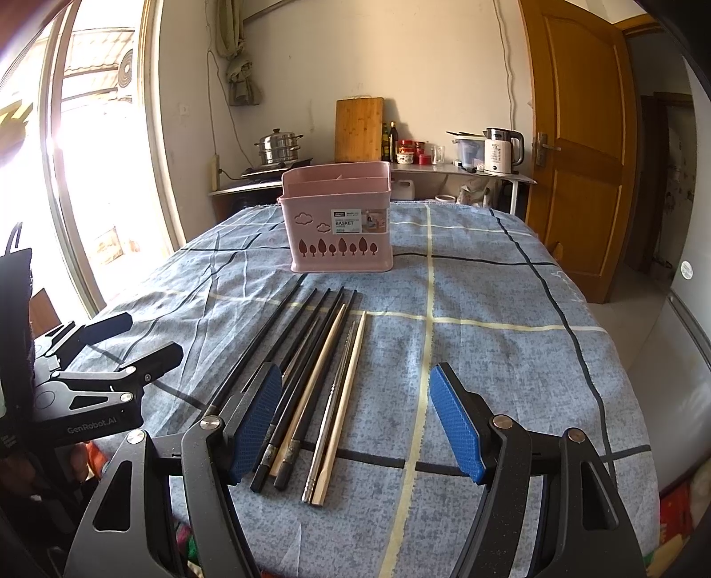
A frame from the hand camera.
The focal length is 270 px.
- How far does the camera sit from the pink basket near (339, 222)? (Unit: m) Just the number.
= 0.346
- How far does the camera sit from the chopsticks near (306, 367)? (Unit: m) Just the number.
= 0.233
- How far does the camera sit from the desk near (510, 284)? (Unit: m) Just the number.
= 0.314
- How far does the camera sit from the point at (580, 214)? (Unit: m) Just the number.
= 1.102
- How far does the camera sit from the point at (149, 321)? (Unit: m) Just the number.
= 0.300
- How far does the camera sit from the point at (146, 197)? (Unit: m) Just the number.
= 1.216
